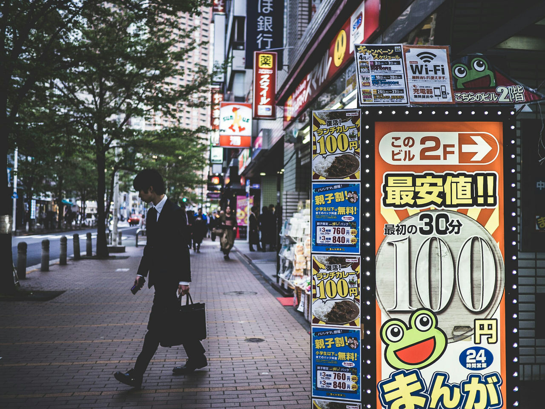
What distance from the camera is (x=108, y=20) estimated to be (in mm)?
11312

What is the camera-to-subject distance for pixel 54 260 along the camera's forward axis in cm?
1738

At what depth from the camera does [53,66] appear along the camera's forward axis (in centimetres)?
1015

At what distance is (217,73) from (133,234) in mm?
24251

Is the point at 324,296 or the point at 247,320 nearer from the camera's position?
the point at 324,296

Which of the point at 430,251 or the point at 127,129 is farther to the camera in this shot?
the point at 127,129

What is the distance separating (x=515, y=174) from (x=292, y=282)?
6.50 m

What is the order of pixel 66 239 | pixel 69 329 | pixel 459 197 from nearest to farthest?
pixel 459 197 < pixel 69 329 < pixel 66 239

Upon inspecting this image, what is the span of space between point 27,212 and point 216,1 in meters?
31.3

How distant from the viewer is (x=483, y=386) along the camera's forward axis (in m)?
3.00

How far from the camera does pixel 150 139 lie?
19.4 m

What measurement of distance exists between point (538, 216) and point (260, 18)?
10528 millimetres

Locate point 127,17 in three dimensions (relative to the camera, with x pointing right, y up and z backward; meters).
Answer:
(-4.20, 5.43, -13.76)

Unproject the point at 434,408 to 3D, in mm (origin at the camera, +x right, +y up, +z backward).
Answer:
(1029, -1294, -2998)

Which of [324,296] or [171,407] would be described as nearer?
[324,296]

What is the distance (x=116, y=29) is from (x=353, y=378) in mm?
14534

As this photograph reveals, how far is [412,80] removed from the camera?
10.2 ft

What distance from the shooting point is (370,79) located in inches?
122

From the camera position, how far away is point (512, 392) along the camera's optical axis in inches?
117

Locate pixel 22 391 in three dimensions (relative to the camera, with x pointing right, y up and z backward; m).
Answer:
(-2.37, -1.77, -4.49)

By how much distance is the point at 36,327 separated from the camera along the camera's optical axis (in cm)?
701

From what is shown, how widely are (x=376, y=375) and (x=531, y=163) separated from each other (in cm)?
292

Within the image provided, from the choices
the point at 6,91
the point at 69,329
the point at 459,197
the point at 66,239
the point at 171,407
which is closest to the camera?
the point at 459,197
